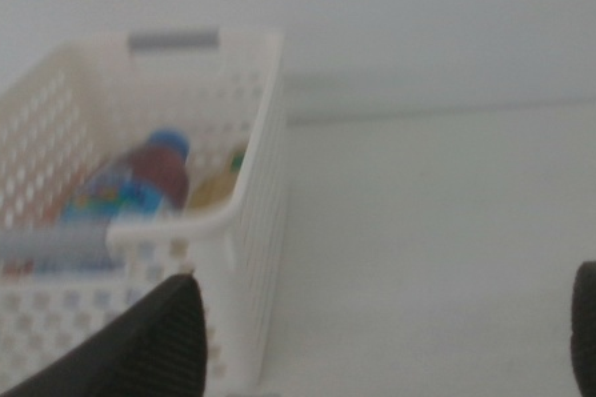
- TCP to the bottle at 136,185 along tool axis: 25.7 cm
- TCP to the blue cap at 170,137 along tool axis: 35.5 cm
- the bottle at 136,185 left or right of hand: Left
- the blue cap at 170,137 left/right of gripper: Left
